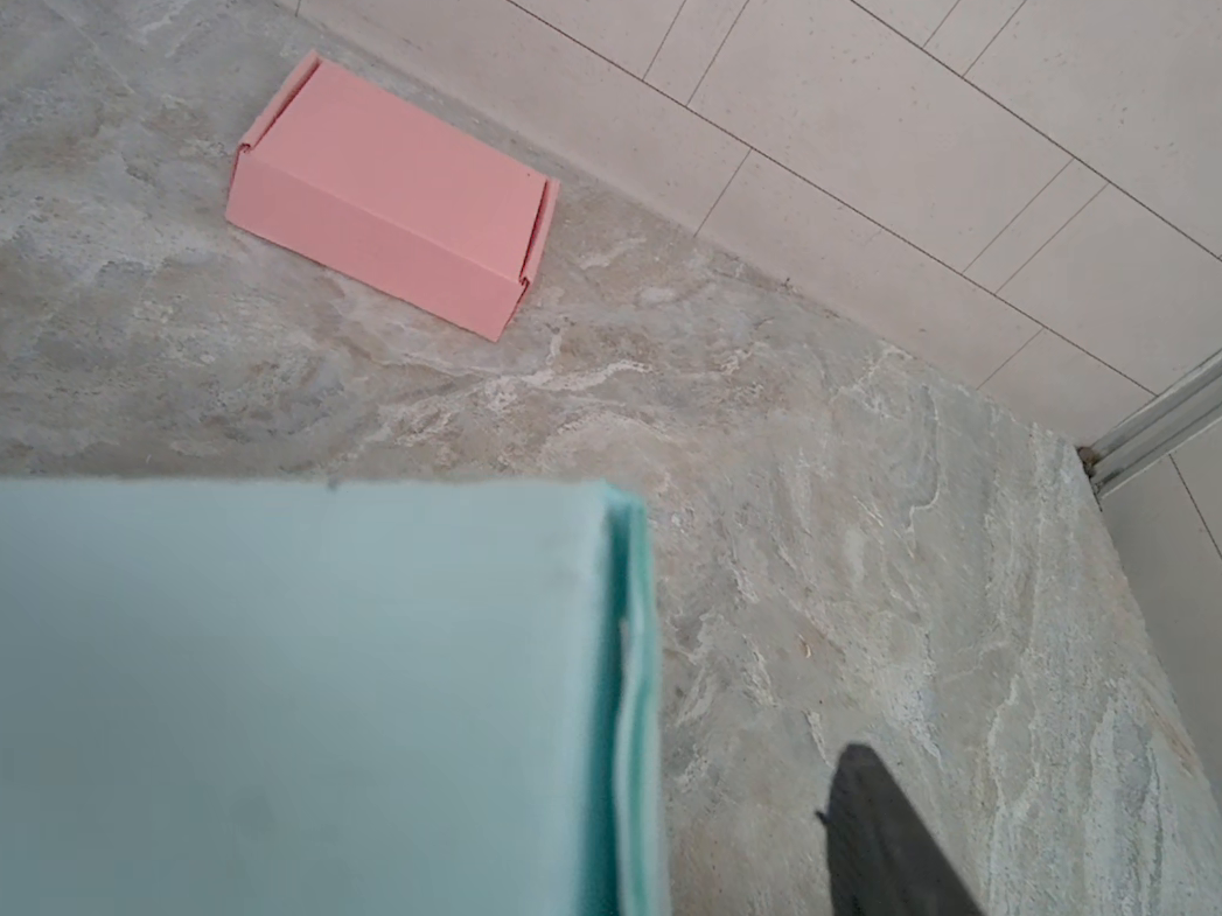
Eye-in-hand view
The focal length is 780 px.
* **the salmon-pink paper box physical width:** 10.6 cm.
